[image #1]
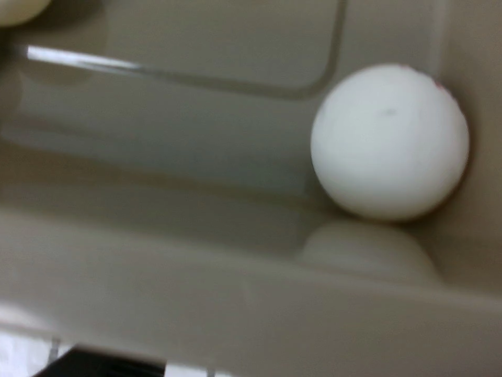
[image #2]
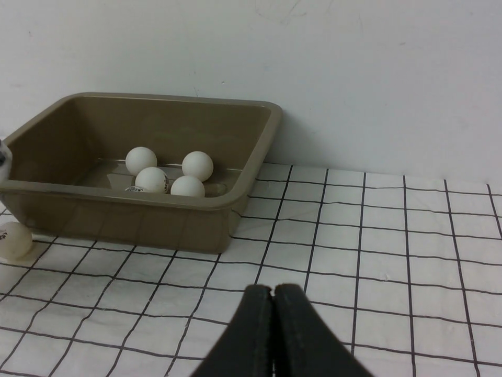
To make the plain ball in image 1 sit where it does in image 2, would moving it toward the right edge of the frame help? no
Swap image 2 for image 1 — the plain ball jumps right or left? right
